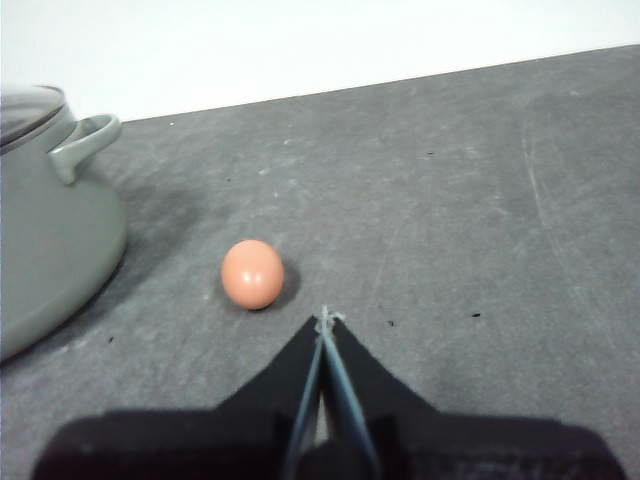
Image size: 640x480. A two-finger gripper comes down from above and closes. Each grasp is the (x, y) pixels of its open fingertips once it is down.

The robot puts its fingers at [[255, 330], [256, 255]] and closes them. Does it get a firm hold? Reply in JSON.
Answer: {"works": true}

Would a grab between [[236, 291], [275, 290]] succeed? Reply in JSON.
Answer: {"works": false, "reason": "too_narrow"}

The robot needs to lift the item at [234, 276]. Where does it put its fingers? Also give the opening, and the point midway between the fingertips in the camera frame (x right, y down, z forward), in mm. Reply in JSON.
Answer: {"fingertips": [[213, 303], [300, 273]], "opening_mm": 64, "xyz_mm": [-50, 35, 320]}

